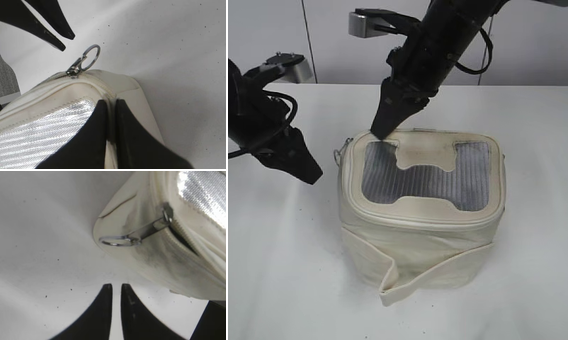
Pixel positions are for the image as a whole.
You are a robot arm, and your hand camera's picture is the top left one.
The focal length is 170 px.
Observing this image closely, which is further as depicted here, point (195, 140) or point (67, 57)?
point (67, 57)

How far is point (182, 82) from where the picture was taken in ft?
0.735

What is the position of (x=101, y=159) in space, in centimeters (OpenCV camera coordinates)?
(-0.4, 2.9, 6.2)

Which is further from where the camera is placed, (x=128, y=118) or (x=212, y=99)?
(x=212, y=99)

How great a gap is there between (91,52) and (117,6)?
7.9 cm

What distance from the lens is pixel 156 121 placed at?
23.5cm

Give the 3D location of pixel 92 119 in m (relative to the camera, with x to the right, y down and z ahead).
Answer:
(-0.011, 0.022, 0.091)

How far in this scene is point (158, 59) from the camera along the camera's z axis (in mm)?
235

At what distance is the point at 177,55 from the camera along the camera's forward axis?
226 mm

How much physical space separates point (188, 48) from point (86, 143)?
0.195 meters

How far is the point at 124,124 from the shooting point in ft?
0.284

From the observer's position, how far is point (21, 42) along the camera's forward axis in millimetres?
326

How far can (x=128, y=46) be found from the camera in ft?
0.820

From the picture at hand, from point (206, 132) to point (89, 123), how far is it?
0.183 m

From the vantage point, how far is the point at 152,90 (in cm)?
23.7

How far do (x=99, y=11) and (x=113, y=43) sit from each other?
0.184ft

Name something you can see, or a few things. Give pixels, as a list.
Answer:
- zipper (106, 90)

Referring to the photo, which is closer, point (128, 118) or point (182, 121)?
point (128, 118)
